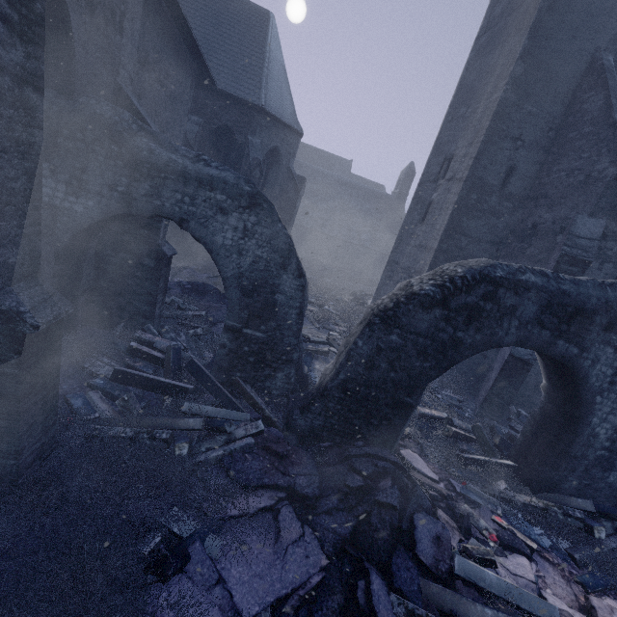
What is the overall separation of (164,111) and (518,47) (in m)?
10.7

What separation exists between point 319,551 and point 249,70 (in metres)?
17.1

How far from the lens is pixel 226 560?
128 inches

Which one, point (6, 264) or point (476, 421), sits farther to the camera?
point (476, 421)

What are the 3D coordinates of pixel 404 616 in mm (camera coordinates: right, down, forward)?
(956, 3071, 3076)

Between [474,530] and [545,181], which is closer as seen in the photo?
[474,530]

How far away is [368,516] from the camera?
3.90 m

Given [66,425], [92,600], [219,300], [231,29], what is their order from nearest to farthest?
[92,600] → [66,425] → [219,300] → [231,29]

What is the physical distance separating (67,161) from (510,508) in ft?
30.9

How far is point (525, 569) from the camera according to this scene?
14.5 ft

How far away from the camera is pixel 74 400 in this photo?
4.74 metres

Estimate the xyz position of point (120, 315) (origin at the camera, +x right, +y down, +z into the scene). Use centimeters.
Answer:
(-425, 16, 698)

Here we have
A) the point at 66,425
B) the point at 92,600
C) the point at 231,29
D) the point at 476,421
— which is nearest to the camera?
the point at 92,600

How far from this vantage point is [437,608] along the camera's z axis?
330cm

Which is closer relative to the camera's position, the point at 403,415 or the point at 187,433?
the point at 187,433

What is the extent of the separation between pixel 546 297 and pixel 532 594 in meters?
3.84

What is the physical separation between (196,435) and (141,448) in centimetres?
95

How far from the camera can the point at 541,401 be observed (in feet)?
20.2

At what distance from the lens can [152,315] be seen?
7.08 m

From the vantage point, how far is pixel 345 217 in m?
31.7

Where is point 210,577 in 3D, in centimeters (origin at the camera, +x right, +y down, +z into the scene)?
(-97, 267, 306)

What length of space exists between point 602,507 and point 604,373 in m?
2.75

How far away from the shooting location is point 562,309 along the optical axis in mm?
4703
